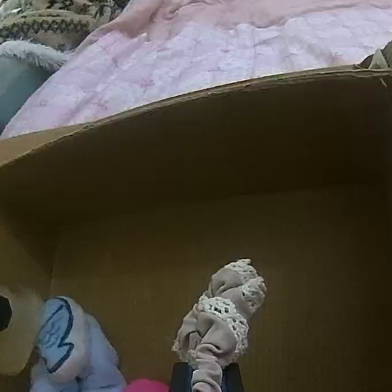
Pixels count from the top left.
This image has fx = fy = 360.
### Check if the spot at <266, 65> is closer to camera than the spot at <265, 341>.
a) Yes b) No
b

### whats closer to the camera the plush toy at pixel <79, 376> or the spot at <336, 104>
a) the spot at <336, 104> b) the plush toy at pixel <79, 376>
a

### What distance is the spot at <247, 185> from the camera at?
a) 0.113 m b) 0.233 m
b

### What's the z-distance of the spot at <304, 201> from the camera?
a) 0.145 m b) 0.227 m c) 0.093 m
b

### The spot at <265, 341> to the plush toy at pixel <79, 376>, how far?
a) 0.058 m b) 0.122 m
b

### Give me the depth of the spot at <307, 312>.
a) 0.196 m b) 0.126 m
a

